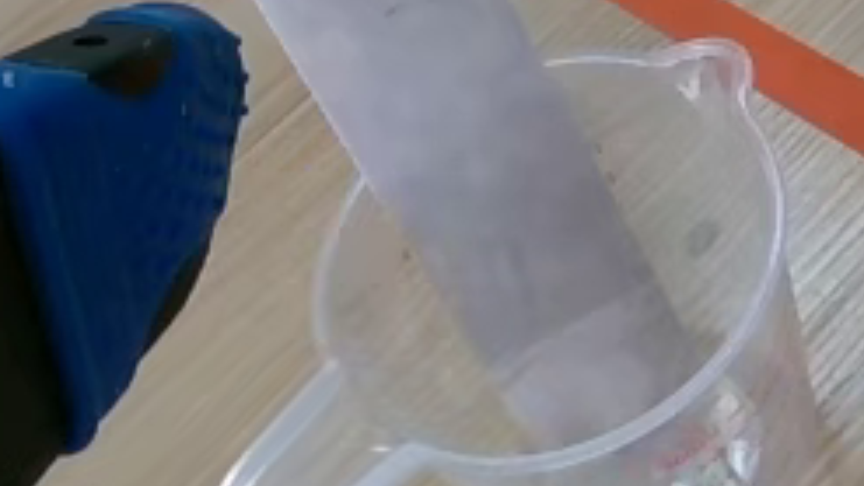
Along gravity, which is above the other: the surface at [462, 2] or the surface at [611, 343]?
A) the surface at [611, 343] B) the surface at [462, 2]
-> B) the surface at [462, 2]
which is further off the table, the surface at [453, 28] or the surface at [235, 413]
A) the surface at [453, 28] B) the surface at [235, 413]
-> A) the surface at [453, 28]
